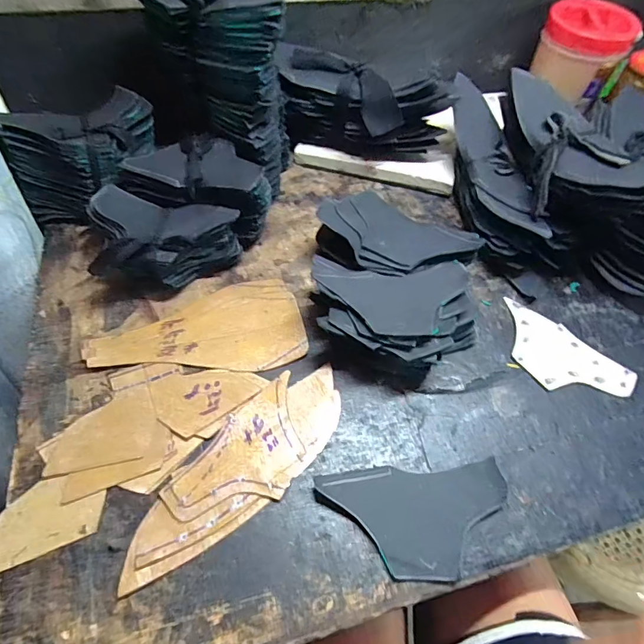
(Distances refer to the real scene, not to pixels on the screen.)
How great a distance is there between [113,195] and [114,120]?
0.107 meters

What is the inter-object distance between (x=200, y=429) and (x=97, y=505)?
95 millimetres

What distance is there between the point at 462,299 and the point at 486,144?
9.58 inches

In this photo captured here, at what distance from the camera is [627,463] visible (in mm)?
378

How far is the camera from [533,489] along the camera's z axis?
14.15 inches

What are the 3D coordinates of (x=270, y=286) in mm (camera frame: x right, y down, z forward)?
(-57, -39, 471)

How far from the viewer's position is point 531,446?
1.255ft

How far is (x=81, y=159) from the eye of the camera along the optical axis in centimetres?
46.2

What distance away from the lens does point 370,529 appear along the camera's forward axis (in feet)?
1.079

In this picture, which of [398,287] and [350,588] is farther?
[398,287]

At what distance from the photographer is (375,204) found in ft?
1.560

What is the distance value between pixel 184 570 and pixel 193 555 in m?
0.011

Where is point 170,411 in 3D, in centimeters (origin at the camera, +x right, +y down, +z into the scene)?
(-13.6, 8.0, 38.1)

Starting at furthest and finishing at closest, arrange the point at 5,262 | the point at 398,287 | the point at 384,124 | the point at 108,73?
the point at 108,73 → the point at 384,124 → the point at 5,262 → the point at 398,287

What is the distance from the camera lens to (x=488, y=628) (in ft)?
1.178

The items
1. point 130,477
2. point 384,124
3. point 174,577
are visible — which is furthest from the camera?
point 384,124

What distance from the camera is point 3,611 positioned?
29.2cm

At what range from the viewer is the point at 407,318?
384mm

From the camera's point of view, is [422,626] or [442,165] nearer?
[422,626]

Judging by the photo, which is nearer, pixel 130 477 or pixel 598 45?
pixel 130 477

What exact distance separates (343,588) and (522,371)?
0.859 ft

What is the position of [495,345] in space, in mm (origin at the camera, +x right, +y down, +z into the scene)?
(181, 25, 444)

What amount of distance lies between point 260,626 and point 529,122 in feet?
1.820
